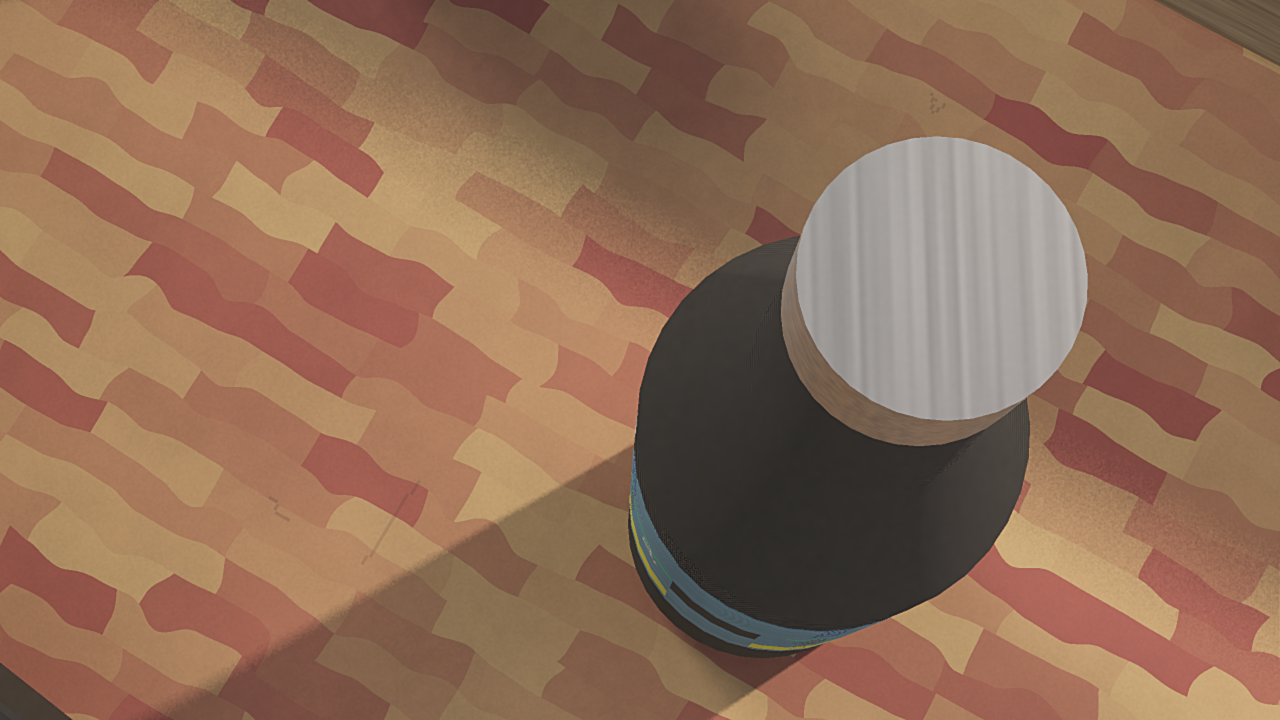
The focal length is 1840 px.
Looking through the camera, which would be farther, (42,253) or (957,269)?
(42,253)

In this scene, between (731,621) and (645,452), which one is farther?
(731,621)

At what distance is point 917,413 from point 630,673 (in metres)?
0.233

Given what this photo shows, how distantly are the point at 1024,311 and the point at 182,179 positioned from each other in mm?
284

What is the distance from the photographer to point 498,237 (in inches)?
16.82

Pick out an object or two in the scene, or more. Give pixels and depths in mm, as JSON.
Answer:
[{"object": "bottle", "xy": [853, 401], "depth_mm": 191}]

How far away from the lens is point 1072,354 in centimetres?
42.4

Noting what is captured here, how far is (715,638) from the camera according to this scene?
37.7cm

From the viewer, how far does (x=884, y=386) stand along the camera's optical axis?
18.6 centimetres

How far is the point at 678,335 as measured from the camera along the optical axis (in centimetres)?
27.3

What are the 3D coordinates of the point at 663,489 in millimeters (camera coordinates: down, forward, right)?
(19, 272, 3)

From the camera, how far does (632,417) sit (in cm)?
41.9

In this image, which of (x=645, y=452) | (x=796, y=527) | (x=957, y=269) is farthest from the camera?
(x=645, y=452)

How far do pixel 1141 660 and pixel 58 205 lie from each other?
26.8 cm

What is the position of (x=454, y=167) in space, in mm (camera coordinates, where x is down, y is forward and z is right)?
(-45, 430, -43)

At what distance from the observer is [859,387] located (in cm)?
18.6

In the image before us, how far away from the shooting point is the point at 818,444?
0.723ft

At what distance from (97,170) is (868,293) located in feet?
0.938
